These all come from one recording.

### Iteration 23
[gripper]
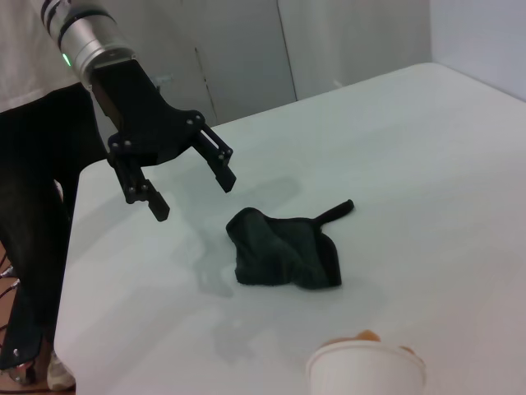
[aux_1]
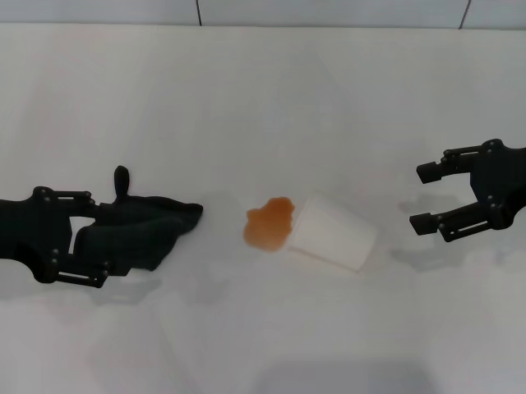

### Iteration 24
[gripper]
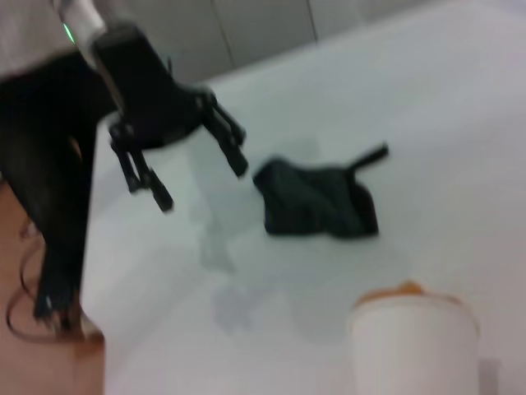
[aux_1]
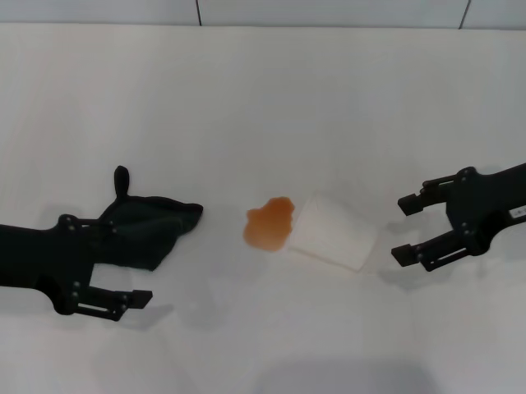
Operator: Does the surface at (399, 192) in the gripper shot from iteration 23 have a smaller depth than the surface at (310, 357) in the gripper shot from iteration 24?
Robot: no
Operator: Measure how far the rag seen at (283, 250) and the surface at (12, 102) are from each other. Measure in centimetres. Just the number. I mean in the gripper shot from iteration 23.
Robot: 84.7
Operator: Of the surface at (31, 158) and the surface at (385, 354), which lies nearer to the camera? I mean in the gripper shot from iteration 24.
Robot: surface at (385, 354)
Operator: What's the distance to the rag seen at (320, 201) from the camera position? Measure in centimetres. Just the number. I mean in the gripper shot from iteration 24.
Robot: 41.0
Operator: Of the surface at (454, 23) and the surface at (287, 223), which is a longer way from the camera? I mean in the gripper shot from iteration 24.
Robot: surface at (454, 23)
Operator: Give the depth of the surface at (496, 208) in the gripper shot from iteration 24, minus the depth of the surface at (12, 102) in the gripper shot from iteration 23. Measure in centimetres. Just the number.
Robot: -64.7
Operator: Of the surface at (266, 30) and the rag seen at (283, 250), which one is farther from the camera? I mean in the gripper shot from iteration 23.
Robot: surface at (266, 30)
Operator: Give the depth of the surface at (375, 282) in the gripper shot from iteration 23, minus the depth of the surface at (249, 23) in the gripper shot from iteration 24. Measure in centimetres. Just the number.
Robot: -131.6
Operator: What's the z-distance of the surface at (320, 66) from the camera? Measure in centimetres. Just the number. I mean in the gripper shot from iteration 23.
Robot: 158.2
